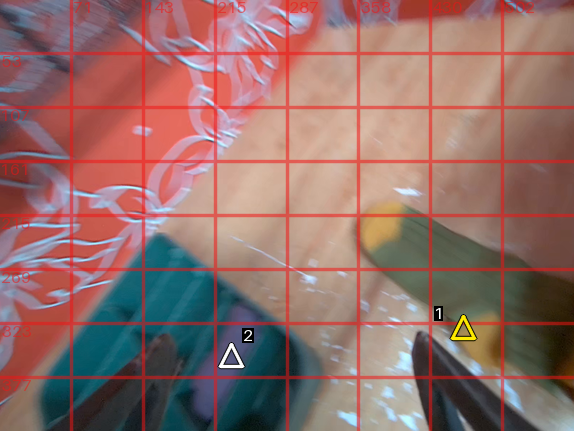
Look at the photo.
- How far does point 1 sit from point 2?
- My estimate is 22.9 centimeters.
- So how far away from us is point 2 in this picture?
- Point 2 sits about 25.3 centimeters away.
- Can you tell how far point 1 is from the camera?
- Depth: 22.9 centimeters.
